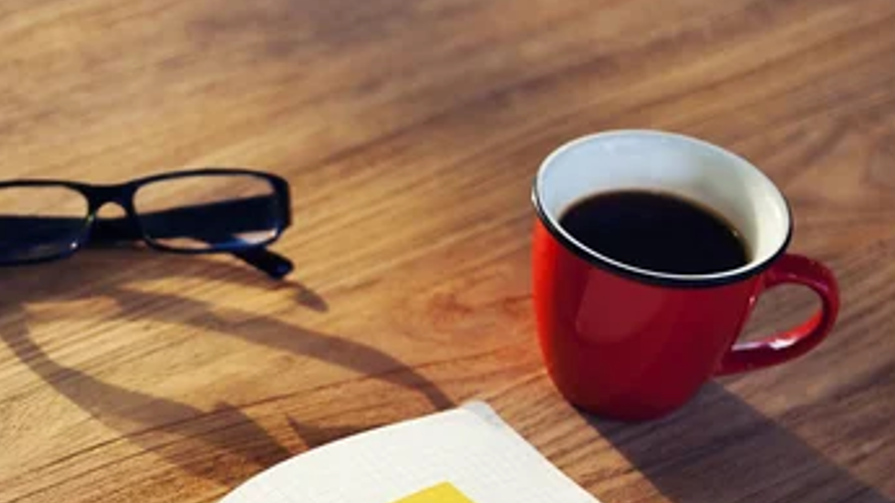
The red coffee mug at (649,307) measures 100 mm across.
Seen from the camera, the red coffee mug at (649,307) lies at a depth of 955 mm.
